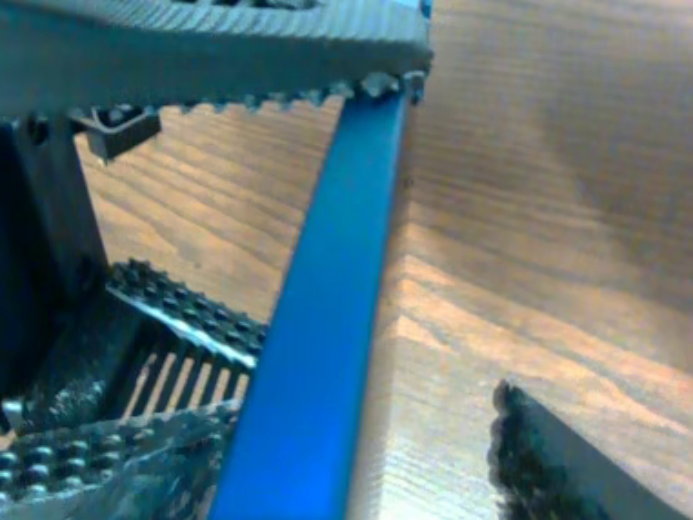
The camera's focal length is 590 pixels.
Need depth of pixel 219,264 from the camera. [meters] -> 0.358 m
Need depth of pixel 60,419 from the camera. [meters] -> 0.121 m
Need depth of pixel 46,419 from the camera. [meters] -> 0.120 m
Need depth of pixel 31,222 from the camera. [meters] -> 0.117 m
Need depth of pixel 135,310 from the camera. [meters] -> 0.143 m
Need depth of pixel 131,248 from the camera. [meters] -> 0.389 m
